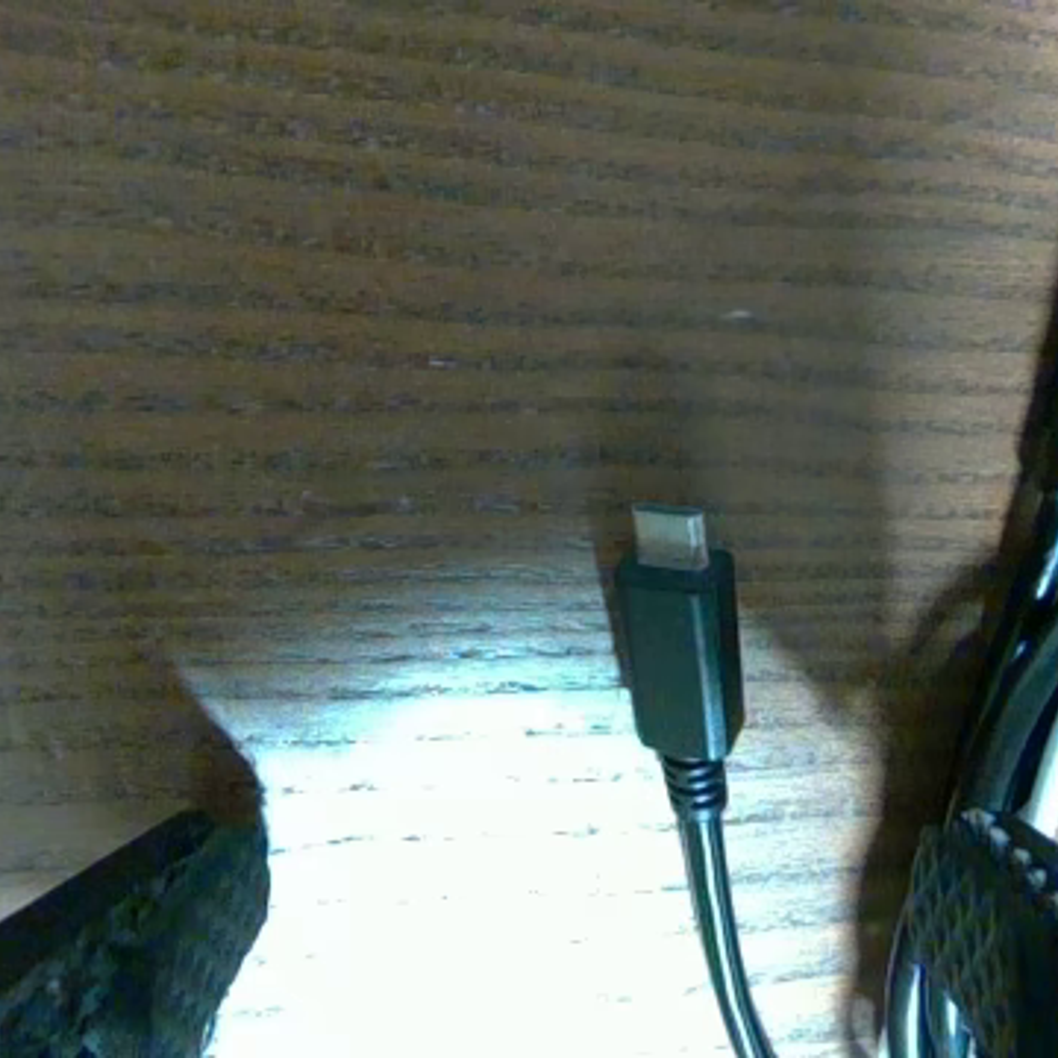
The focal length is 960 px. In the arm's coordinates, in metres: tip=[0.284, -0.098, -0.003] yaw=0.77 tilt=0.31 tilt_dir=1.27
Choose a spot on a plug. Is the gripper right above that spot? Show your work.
Plug: pixel (680, 636)
Spot straight below the gripper: (559, 812)
Offset right in the image: about 0.008 m
Offset up in the image: about 0.026 m
Image right, in the arm's axes = (cos(yaw), sin(yaw)) = (cos(0.77), sin(0.77)) = (0.718, 0.696)
Image up, in the arm's axes = (-sin(yaw), cos(yaw)) = (-0.696, 0.718)
Move = offset right * image right + offset up * image up = 0.008 * (0.718, 0.696) + 0.026 * (-0.696, 0.718) = (-0.012, 0.024) m
New position = tip + move = (0.284, -0.098) + (-0.012, 0.024) = (0.272, -0.074) m
Length of the move = sqrt((-0.012)^2 + 0.024^2) = 0.027 m
Lined up (within 0.02 m)? 0.027 >= 0.02, so no
